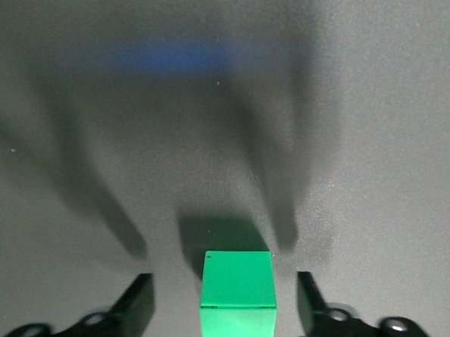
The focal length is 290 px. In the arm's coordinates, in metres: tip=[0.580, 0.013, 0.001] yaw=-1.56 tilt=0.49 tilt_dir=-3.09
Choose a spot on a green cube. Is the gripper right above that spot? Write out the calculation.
Green cube: at (238, 299)
Going straight down, the gripper lands at: (226, 295)
Offset right in the image ~ 0.007 m
Offset up in the image ~ 0.028 m
Image right, in the arm's axes = (cos(yaw), sin(yaw)) = (cos(-1.56), sin(-1.56)) = (0.011, -1.000)
Image up, in the arm's axes = (-sin(yaw), cos(yaw)) = (1.000, 0.011)
Move = offset right * image right + offset up * image up = 0.007 * (0.011, -1.000) + 0.028 * (1.000, 0.011) = (0.028, -0.007) m
Goal = tip + move = (0.580, 0.013) + (0.028, -0.007) = (0.608, 0.006) m
Length of the move = sqrt(0.028**2 + (-0.007)**2) = 0.029 m
Lined up (within 0.02 m)? 0.029 >= 0.02, so no
